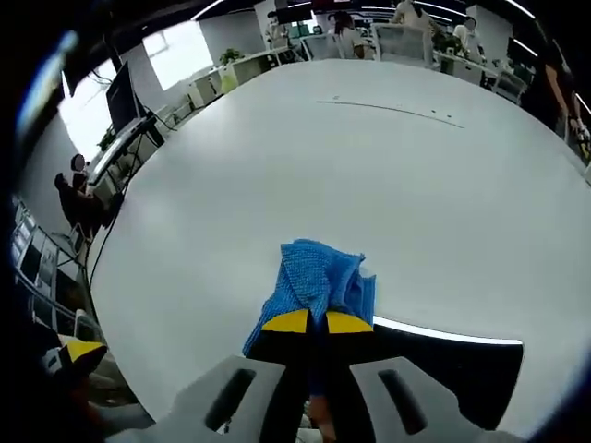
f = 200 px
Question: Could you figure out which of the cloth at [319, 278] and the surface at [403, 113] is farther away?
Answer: The more distant is the surface at [403, 113].

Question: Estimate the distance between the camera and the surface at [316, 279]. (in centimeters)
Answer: The camera is 11.2cm from the surface at [316, 279].

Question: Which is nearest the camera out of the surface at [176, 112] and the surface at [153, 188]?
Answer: It's the surface at [153, 188].

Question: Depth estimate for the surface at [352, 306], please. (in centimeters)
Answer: Its depth is about 10.9cm.

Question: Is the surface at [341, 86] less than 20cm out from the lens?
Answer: no

